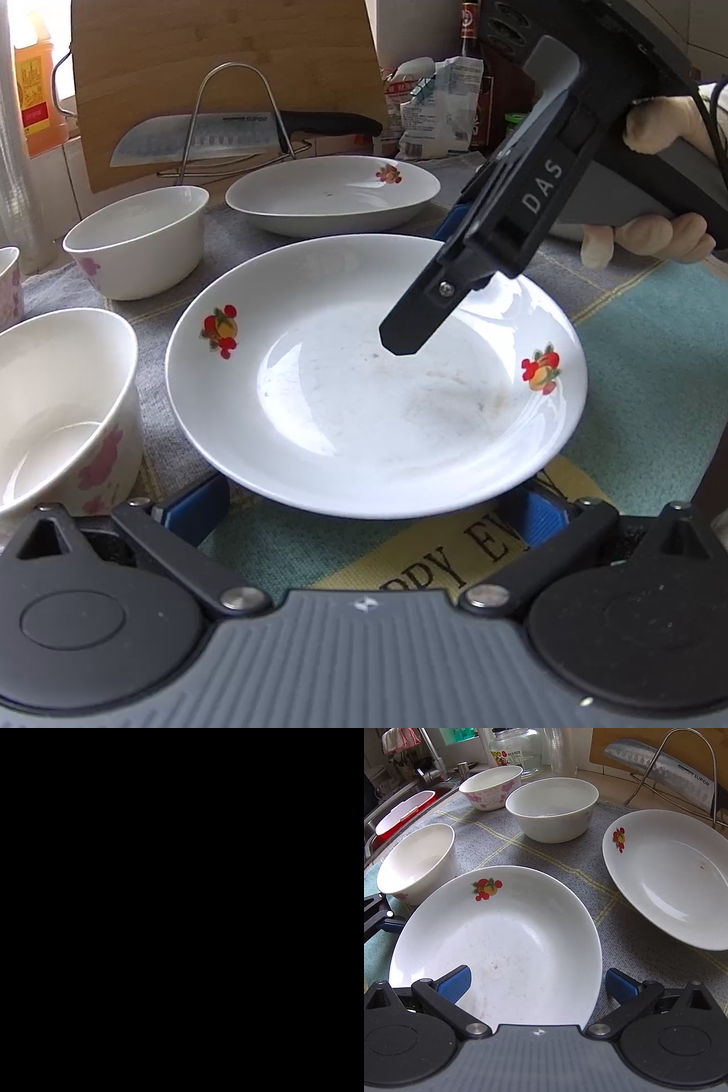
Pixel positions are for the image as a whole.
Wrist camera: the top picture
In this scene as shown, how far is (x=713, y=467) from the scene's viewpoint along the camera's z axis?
0.149 metres

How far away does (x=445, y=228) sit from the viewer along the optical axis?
239 mm

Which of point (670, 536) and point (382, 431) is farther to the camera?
point (382, 431)

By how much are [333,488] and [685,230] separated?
0.645 ft

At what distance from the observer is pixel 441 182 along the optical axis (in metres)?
0.434

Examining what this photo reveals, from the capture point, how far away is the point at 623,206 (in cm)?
15.6

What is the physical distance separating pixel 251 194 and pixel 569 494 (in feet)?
1.111

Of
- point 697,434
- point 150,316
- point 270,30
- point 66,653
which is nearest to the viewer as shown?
point 66,653

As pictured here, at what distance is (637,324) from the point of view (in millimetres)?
235

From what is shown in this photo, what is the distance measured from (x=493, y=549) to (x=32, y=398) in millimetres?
208

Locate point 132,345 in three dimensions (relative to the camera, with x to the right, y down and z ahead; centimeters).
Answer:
(-8.4, -0.7, 13.5)

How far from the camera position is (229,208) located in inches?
14.54

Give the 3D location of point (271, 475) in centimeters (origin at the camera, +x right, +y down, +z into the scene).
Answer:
(-3.1, 3.6, 13.3)

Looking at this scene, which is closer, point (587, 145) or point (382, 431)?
point (587, 145)

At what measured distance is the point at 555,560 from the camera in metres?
0.068

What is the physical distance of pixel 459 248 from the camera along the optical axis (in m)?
0.134

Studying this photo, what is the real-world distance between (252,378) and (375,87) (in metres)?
0.428
